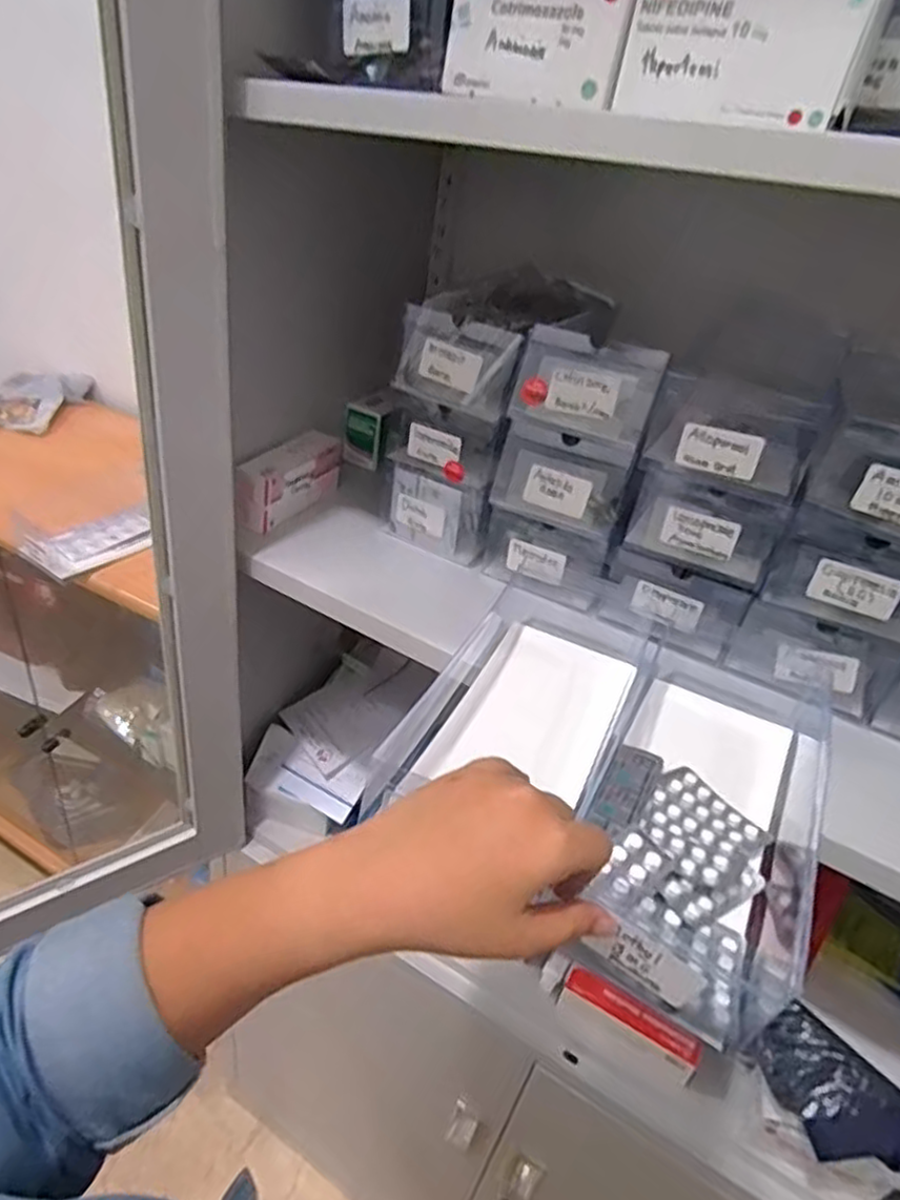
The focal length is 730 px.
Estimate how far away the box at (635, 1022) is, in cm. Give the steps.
Edge pixels: (558, 987), (694, 1074)
True size ≈ 14.9 cm
Apparent size = √((694 - 558)² + (1074 - 987)²) = 161 px
Distance = focal length · true size / apparent size = 730 · 14.9 / 161 = 67.6 cm
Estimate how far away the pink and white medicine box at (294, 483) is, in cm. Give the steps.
Edge pixels: (236, 510), (341, 447)
True size ≈ 11.4 cm
Apparent size = √((341 - 236)² + (510 - 447)²) = 122 px
Distance = focal length · true size / apparent size = 730 · 11.4 / 122 = 68.2 cm
